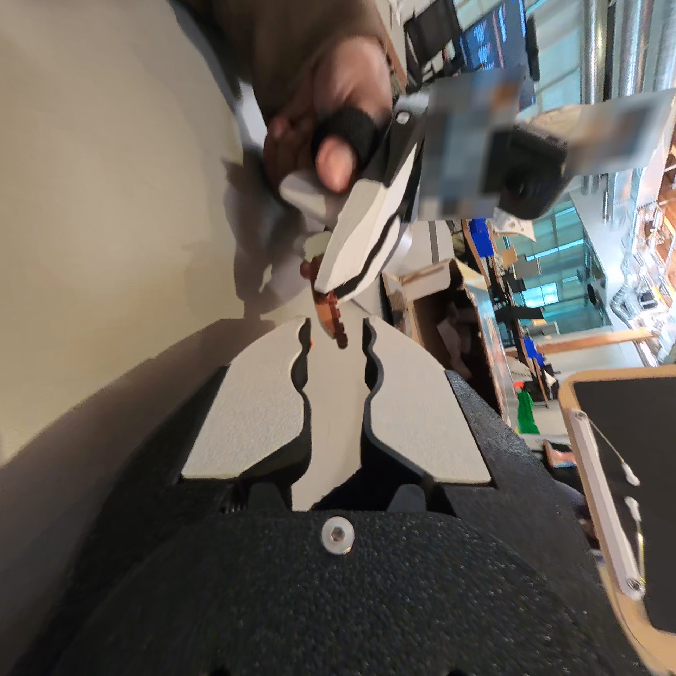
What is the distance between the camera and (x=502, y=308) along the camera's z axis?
3832 mm

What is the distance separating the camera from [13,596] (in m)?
0.084

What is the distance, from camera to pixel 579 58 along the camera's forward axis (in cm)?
490.2

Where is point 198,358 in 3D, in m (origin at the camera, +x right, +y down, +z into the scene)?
(-0.071, 0.010, 0.145)

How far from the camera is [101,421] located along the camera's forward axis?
109 mm

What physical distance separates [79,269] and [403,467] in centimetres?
14.1

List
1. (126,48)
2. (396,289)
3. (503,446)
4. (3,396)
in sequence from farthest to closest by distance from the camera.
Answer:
(396,289), (126,48), (3,396), (503,446)

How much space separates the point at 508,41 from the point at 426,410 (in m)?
6.423

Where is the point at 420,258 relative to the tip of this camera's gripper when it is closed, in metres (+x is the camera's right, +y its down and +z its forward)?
(0.150, -0.135, 0.370)

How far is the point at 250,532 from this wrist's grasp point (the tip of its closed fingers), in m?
0.105

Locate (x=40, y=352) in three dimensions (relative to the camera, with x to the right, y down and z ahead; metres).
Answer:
(-0.105, 0.005, 0.100)

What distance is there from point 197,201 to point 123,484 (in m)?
0.157

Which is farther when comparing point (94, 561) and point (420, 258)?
point (420, 258)

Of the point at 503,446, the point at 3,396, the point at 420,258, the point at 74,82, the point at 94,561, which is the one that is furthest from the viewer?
the point at 420,258

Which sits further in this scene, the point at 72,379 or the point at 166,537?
the point at 72,379

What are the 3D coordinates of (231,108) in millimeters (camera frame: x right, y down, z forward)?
(-77, -165, 205)

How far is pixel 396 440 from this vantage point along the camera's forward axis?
0.233 feet

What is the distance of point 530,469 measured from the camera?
66mm

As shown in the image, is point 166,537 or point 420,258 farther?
point 420,258

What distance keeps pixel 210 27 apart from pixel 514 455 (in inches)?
12.63

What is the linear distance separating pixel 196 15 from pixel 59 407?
0.881 ft

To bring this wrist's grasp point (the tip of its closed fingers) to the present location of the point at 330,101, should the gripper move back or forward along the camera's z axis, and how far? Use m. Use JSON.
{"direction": "forward", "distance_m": 0.021}

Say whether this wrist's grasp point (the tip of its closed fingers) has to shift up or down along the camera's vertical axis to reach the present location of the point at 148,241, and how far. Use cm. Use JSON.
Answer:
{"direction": "up", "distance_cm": 3.9}

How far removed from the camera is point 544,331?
3402mm

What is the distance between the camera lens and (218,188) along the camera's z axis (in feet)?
0.588

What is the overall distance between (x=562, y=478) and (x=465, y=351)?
324.9cm

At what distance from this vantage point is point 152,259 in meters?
0.138
